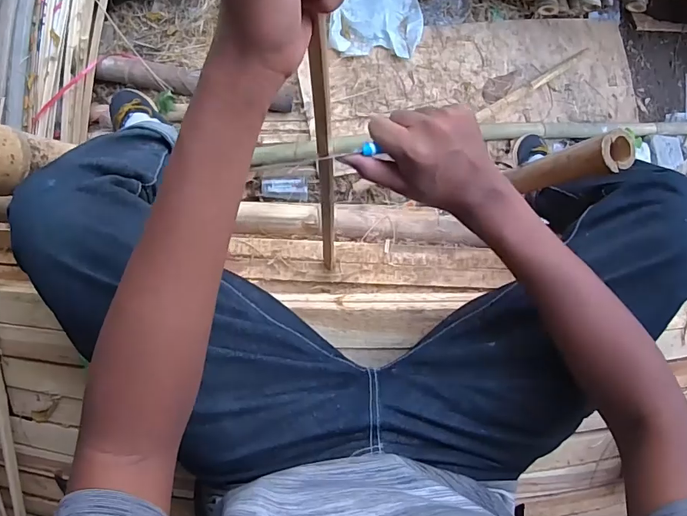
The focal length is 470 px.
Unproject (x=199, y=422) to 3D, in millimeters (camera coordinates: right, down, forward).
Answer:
(-132, 158, 416)

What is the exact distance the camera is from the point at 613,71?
1420 mm

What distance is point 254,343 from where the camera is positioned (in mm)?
428

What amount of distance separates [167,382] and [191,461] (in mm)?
220

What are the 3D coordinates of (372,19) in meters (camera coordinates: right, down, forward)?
(0.105, -0.690, 1.262)

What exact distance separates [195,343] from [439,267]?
439 millimetres

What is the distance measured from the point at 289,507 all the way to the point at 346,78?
1194 mm

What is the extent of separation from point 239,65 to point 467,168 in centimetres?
21.5

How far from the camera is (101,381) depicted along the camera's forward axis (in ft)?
0.82

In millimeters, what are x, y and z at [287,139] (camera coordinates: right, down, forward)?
(-152, -331, 1284)

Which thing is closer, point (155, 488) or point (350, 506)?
point (155, 488)

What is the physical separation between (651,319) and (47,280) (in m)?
0.56

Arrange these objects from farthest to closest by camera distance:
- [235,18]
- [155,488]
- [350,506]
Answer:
[350,506] → [155,488] → [235,18]

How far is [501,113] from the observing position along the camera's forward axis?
1.34 metres

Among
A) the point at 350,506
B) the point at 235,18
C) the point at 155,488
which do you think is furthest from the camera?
the point at 350,506

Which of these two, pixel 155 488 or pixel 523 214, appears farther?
pixel 523 214

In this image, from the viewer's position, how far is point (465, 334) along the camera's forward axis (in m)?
0.46

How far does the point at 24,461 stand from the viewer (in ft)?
1.91

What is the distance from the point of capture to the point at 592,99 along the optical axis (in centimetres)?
140.6

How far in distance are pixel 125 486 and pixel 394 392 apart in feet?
0.92

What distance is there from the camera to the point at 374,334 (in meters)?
0.55

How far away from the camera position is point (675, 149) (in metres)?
1.42
